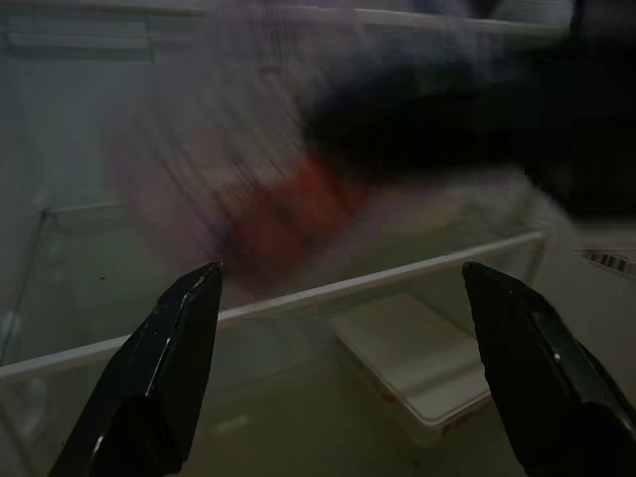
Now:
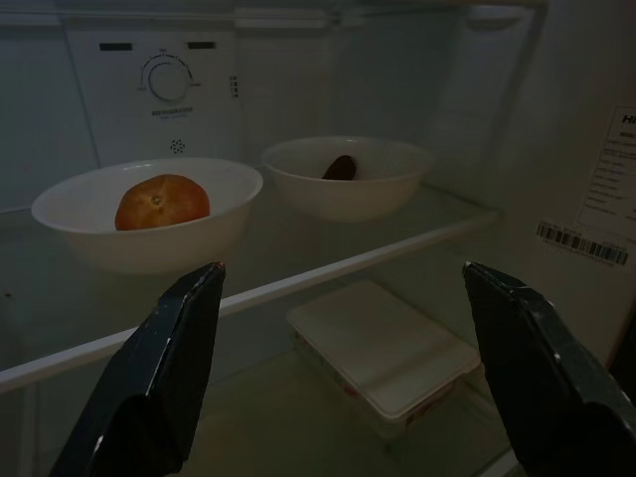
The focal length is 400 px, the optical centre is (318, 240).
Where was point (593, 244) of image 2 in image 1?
out of view
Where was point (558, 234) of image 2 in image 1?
[604, 256]
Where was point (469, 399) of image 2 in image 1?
hidden
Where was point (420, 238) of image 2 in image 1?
[469, 254]
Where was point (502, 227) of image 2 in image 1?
[546, 247]
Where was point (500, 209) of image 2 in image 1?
[545, 230]
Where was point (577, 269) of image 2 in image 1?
[622, 292]
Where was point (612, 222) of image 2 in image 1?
out of view
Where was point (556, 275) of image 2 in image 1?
[599, 296]
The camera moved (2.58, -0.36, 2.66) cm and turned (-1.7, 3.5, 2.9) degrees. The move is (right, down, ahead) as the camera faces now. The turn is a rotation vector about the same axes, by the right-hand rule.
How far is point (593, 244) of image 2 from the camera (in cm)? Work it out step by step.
Match in image 1: out of view, so can't triangulate
Depth by eye ≈ 31.2 cm
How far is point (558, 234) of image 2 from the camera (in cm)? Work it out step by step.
Match in image 1: (604, 256)
Lens distortion: small
Corrected for the turn = (604, 256) rotated by (1.7, -3.5, -2.9) degrees = (569, 230)
Parallax in x = 569 − 558 = 11 px
Pixels from centre = 569 − 318 = 251 px
Depth = (focal length × move right − pixels from centre × move ahead) / parallax = (400 × 2.58 − 251 × 2.66) / 11 = (1032 − 667.66) / 11 = 364.34 / 11 = 33.1 cm
